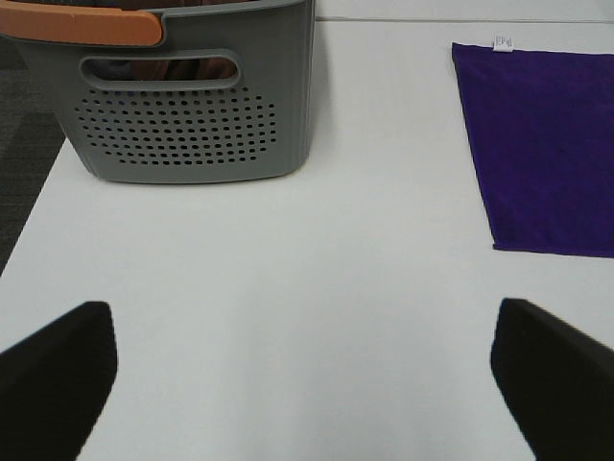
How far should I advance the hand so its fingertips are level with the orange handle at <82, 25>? 10.0 in.
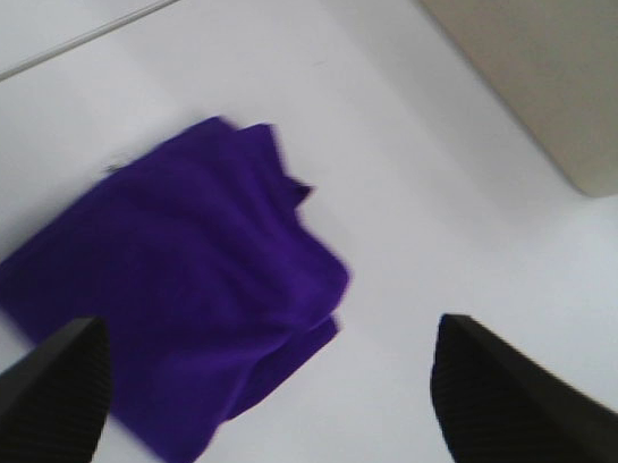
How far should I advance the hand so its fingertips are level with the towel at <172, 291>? 6.5 in.
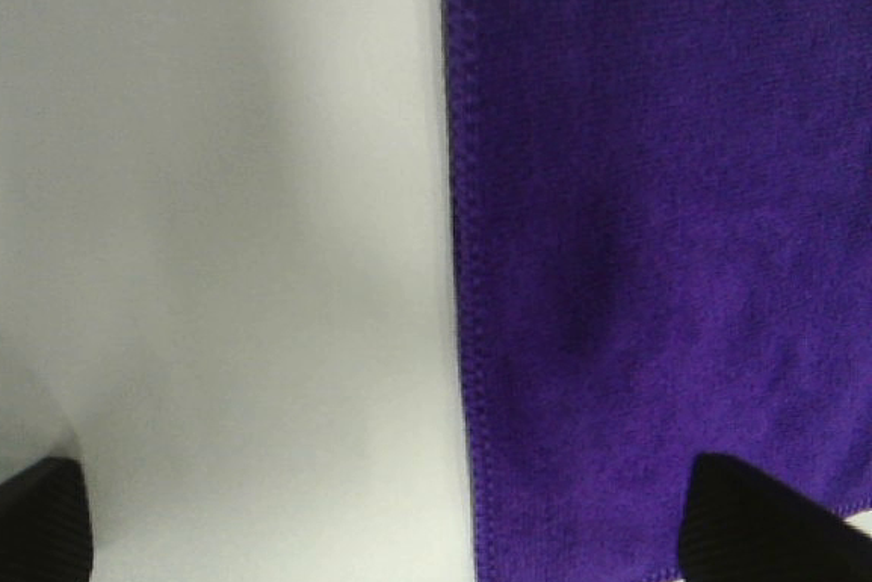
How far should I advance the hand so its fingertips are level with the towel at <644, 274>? 1.6 in.
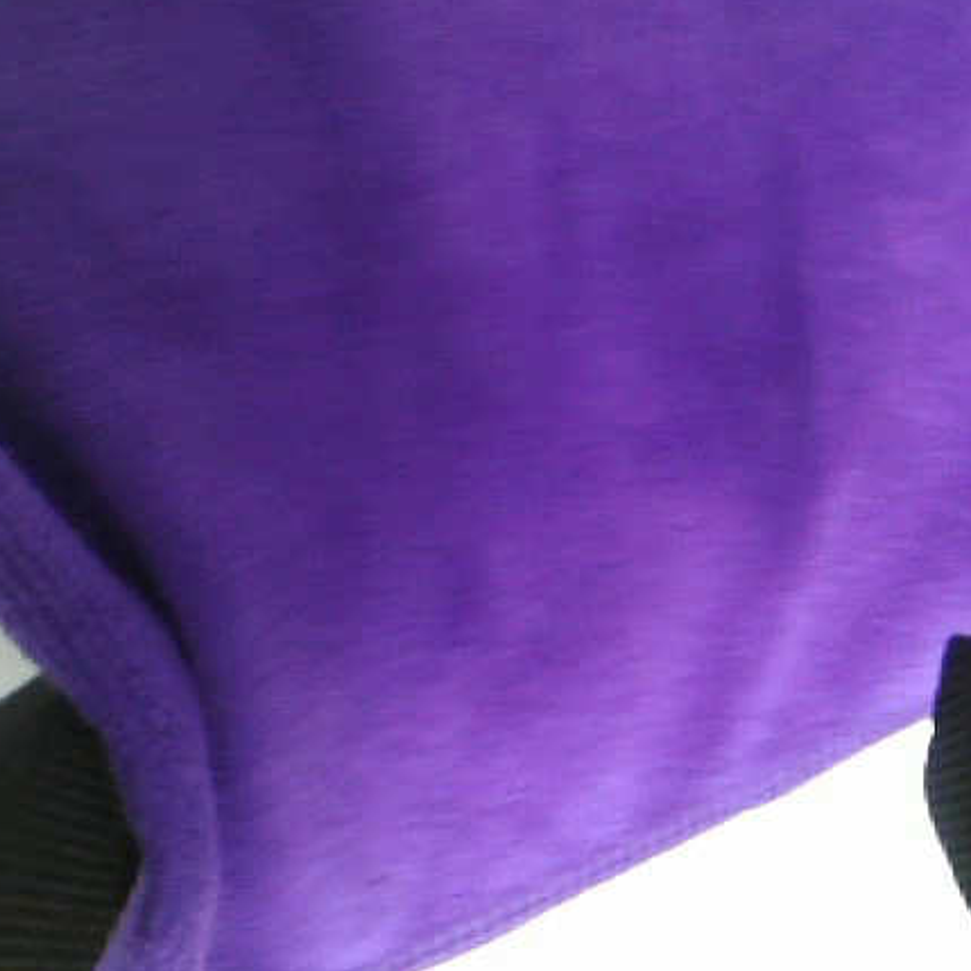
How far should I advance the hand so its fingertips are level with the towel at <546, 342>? 0.6 in.
